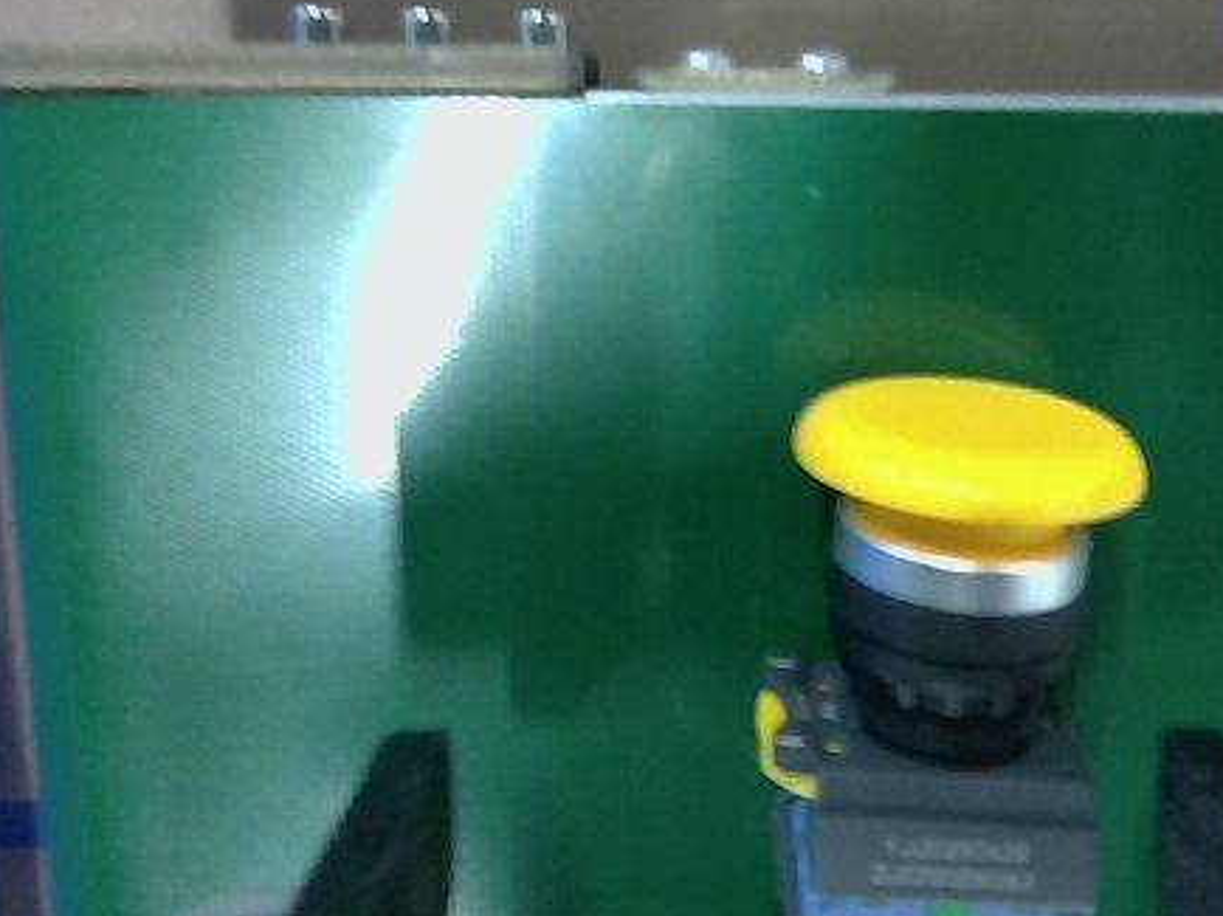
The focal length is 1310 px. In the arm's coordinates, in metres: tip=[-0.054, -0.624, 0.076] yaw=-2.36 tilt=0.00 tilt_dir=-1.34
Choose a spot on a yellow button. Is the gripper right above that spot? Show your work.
Yellow button: pixel (965, 466)
Going straight down, the gripper lands at: (817, 761)
Offset right in the image ≈ 0.018 m
Offset up in the image ≈ 0.038 m
Image right, in the arm's axes = (cos(yaw), sin(yaw)) = (cos(-2.36), sin(-2.36)) = (-0.710, -0.704)
Image up, in the arm's axes = (-sin(yaw), cos(yaw)) = (0.704, -0.710)
Move = offset right × image right + offset up × image up = 0.018 × (-0.710, -0.704) + 0.038 × (0.704, -0.710) = (0.014, -0.040) m
Goal = tip + move = (-0.054, -0.624) + (0.014, -0.040) = (-0.040, -0.664) m
Length of the move = √(0.014² + (-0.040)²) = 0.042 m
Lined up (within 0.02 m)? 0.042 ≥ 0.02, so no
